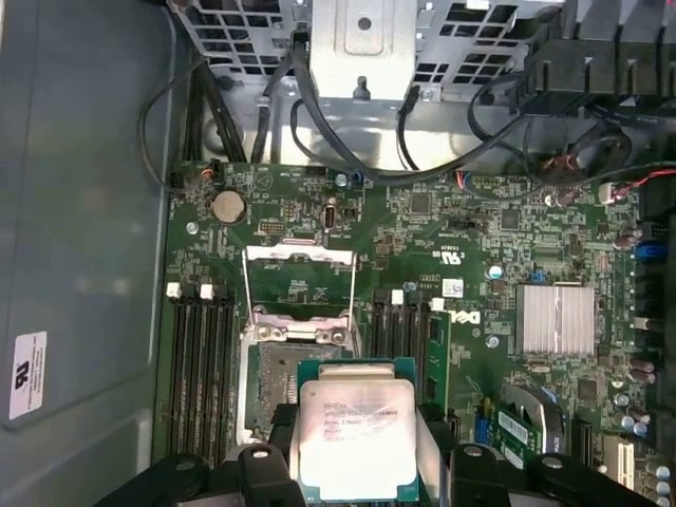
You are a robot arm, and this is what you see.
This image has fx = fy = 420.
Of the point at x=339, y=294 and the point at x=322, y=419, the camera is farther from the point at x=339, y=294.
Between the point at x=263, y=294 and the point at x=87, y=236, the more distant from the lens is the point at x=263, y=294.
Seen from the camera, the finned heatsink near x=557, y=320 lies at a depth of 25.5 cm.
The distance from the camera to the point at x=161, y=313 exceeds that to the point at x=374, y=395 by 11.0 cm.
